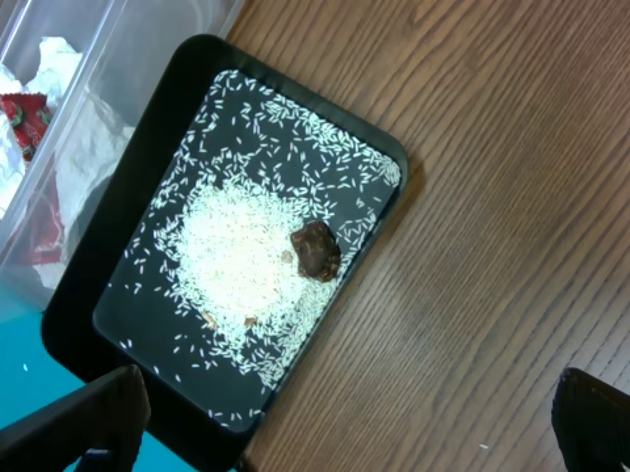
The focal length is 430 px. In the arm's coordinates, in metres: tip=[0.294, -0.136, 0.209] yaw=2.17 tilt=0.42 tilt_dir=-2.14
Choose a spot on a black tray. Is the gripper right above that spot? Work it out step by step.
Black tray: pixel (210, 445)
Where the gripper would land: (402, 269)
Error right in the picture ≈ -0.144 m
Error up in the picture ≈ -0.139 m
Picture right, in the arm's axes = (cos(yaw), sin(yaw)) = (cos(2.17), sin(2.17)) = (-0.564, 0.826)
Picture up, in the arm's axes = (-sin(yaw), cos(yaw)) = (-0.826, -0.564)
Move = error right × picture right + error up × picture up = -0.144 × (-0.564, 0.826) + (-0.139) × (-0.826, -0.564) = (0.196, -0.041) m
New position = tip + move = (0.294, -0.136) + (0.196, -0.041) = (0.490, -0.177) m
Length of the move = √(0.196² + (-0.041)²) = 0.200 m
Lined up (within 0.02 m)? 0.200 ≥ 0.02, so no
